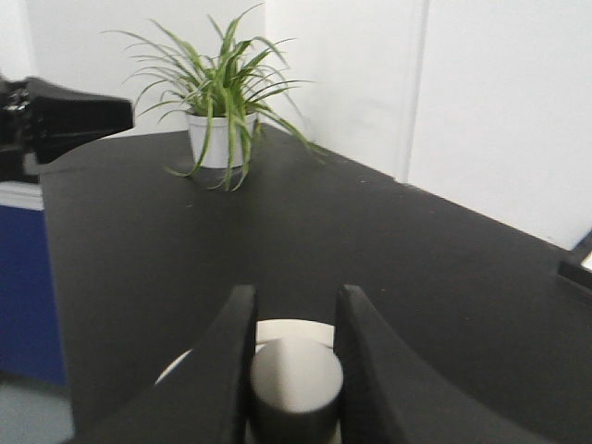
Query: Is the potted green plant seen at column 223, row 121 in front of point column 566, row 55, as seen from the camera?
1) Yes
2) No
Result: 2
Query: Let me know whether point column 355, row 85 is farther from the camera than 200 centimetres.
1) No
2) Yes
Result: 1
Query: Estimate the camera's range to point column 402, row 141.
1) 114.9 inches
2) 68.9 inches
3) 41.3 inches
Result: 3
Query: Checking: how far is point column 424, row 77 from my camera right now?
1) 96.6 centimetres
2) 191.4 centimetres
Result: 1
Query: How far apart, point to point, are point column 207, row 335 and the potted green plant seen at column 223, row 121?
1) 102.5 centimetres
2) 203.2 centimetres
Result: 1
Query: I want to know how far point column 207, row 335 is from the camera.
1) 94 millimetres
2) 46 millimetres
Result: 1
